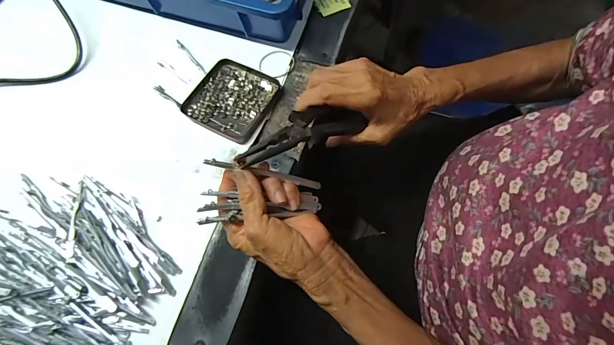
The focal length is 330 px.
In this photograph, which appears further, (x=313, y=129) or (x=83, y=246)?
(x=83, y=246)

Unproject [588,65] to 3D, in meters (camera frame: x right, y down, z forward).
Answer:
(0.256, -0.098, 0.295)

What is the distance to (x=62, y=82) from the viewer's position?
460mm

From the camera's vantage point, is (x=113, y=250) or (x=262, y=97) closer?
(x=113, y=250)

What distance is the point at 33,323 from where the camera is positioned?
1.028 feet

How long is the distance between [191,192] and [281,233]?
168mm

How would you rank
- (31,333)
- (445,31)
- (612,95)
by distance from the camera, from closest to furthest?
(612,95)
(31,333)
(445,31)

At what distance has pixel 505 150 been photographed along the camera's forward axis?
27.9 cm

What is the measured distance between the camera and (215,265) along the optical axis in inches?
12.84

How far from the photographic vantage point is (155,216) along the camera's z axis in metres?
0.36

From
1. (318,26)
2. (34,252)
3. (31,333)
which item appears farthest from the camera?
(318,26)

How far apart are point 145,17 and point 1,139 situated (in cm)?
25.6

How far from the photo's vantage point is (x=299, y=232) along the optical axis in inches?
10.42

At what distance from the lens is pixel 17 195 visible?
387 millimetres

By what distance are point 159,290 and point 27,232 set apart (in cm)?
17.9

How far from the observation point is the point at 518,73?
0.33m

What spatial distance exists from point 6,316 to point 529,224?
0.48 metres

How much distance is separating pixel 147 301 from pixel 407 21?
4.698ft

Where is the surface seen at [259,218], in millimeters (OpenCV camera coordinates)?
(-37, 37, 256)

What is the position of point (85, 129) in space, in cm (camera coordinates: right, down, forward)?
(-29.1, -5.7, 42.7)

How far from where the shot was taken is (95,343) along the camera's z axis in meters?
0.31

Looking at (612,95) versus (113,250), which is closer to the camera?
(612,95)

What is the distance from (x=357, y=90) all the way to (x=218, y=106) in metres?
0.20
